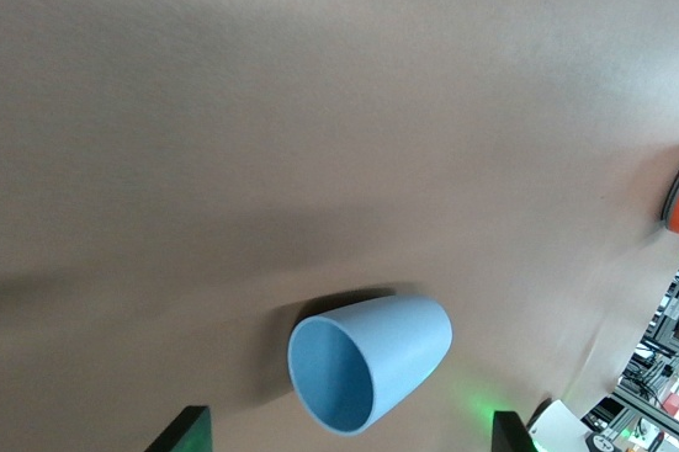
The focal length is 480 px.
The overall length of the light-blue cup works out to 11.6 centimetres.
Judging by eye, the light-blue cup is 28.7 centimetres from the camera.
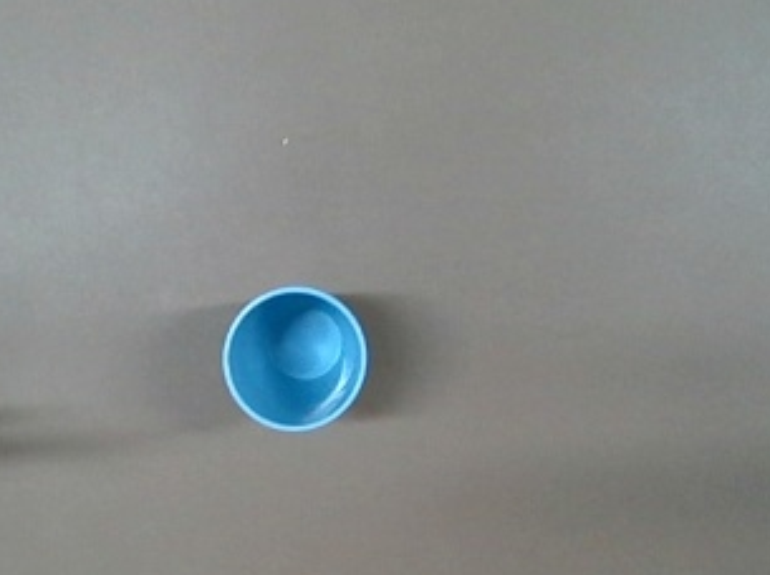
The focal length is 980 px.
Judging by eye, the light-blue cup is 63.1 centimetres from the camera.
